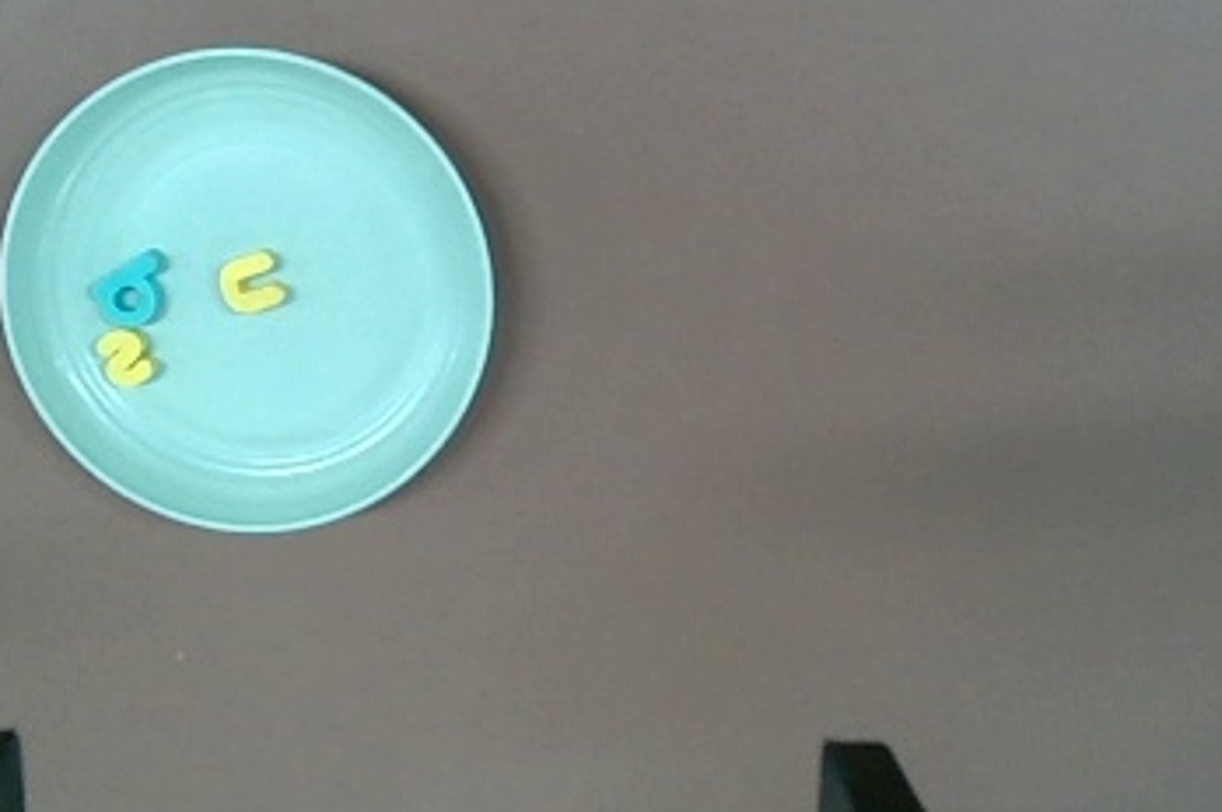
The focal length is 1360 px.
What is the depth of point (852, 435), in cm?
57.4
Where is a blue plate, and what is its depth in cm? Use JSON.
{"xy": [285, 414], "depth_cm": 57.3}
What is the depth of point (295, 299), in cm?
56.4
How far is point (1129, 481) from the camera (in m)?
0.576
